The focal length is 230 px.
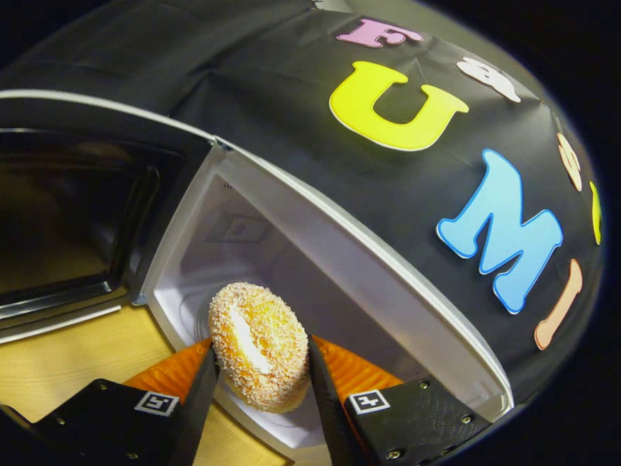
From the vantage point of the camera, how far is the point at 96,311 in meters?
0.138

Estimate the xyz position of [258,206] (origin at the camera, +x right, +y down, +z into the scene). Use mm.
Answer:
(-36, -22, 155)

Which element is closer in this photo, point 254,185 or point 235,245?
point 254,185

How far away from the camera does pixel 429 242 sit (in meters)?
0.435

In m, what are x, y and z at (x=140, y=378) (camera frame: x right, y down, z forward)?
(-0.072, 0.075, 0.059)

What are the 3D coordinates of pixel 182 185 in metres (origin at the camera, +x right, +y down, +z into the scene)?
(-0.107, -0.049, 0.167)

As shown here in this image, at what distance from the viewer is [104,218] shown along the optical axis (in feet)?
0.381

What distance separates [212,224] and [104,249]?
11.7 cm

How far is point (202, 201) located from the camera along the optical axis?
0.183m

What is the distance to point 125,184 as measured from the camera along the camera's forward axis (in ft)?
0.382

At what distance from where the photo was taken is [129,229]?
0.147m

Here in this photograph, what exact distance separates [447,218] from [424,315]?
1.347 feet

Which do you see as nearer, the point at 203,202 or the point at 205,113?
the point at 203,202

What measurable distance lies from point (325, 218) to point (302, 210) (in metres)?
0.016

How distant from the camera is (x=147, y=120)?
9.6 cm

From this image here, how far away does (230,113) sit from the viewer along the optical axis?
572 millimetres

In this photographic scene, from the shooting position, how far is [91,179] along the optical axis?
0.087 m

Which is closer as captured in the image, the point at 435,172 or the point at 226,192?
the point at 226,192

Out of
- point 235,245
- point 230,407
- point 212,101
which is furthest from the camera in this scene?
point 212,101

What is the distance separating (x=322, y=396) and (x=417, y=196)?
1.538 feet

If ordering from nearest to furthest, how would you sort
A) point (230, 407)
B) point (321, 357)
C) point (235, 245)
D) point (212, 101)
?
point (321, 357) → point (230, 407) → point (235, 245) → point (212, 101)

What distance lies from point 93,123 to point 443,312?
0.215m

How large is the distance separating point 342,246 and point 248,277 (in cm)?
25.2
